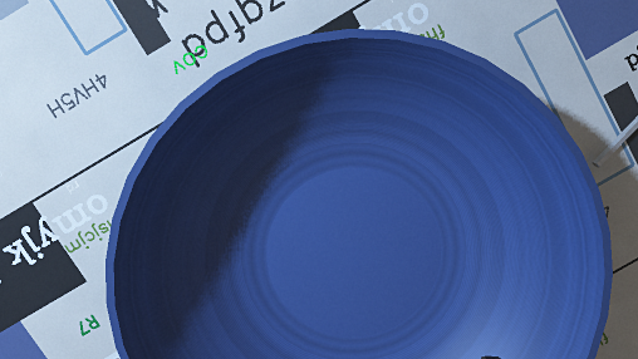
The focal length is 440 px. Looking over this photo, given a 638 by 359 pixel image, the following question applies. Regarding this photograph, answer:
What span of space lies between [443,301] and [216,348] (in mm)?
104

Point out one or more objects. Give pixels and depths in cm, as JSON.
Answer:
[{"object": "bowl", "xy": [359, 226], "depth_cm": 20.1}]

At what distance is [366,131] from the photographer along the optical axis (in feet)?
0.622

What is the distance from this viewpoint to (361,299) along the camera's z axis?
0.206 metres

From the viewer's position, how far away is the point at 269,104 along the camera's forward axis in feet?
0.566

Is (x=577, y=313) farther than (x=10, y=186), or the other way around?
(x=10, y=186)

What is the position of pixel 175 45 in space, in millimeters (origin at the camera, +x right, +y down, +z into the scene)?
(-62, -58, 193)

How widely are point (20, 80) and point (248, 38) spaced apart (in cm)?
10.1

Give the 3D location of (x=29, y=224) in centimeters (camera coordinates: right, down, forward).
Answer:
(-13.1, 2.0, 20.6)

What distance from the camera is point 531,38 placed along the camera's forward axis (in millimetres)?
191

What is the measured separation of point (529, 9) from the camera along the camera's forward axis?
0.189 m

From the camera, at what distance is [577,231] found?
16.7 centimetres

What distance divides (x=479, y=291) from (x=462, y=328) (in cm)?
1.8

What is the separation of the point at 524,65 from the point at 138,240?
177mm

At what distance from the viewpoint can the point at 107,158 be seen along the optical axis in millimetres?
201

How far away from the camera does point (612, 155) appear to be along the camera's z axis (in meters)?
0.199
